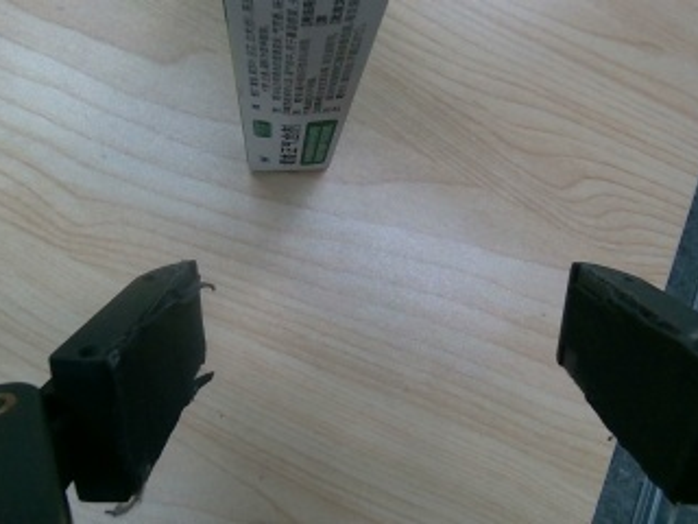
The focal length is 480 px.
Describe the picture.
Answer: Two black gripper fingers are spread open above a light wood-grain surface, with a pale printed carton with green markings standing near the top.
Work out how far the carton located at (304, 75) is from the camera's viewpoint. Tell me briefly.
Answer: 100 millimetres, roughly.
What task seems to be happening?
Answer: The open gripper may be about to pick up the printed carton, though it isn't touching it yet.
